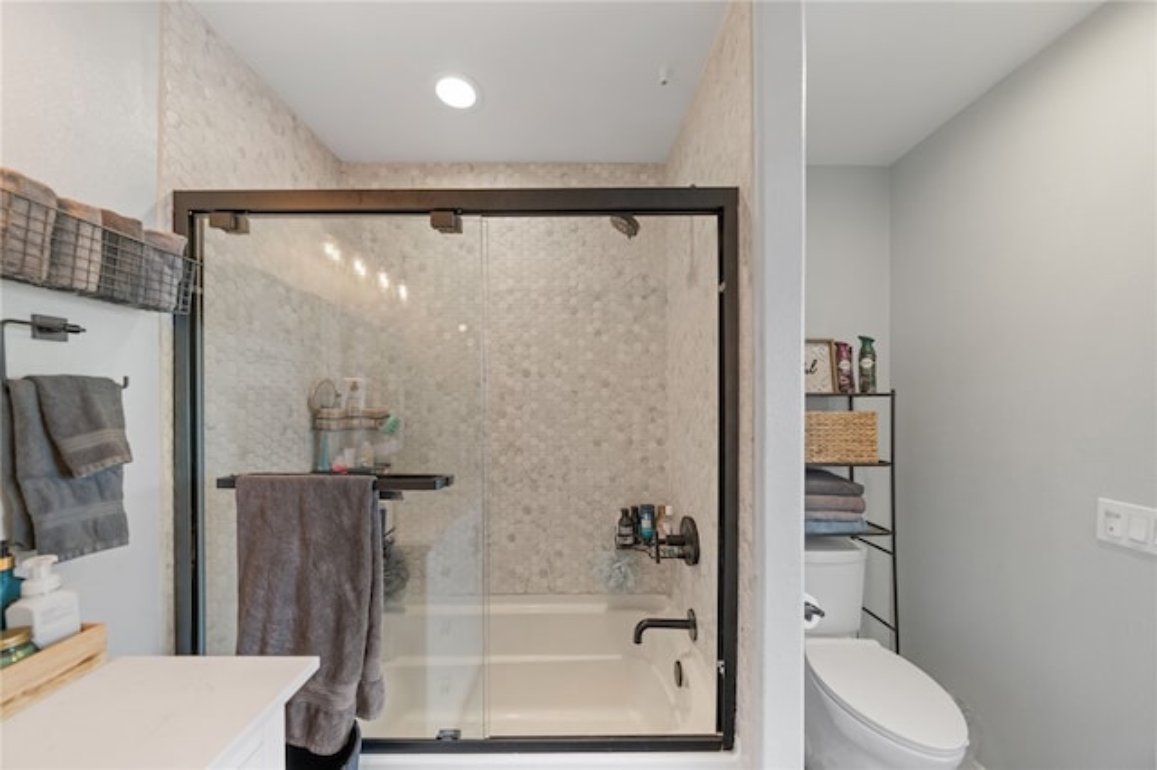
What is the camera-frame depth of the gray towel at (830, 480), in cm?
196.9
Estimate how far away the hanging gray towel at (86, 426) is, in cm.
95.1
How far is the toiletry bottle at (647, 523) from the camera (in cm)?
213.7
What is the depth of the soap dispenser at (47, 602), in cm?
86.8
